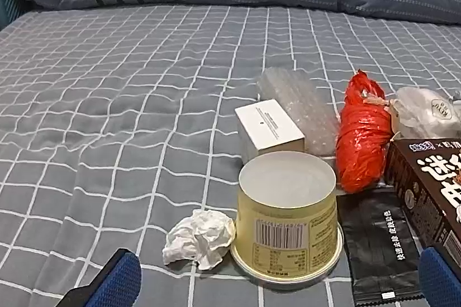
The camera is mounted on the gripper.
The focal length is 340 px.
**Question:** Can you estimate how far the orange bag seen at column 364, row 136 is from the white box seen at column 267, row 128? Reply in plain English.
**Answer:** 9.2 centimetres

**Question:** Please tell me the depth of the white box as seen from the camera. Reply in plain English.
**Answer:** Close to 28.1 centimetres.

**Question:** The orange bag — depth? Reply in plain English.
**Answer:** Roughly 30.9 centimetres.

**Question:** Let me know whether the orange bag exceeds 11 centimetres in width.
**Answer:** no

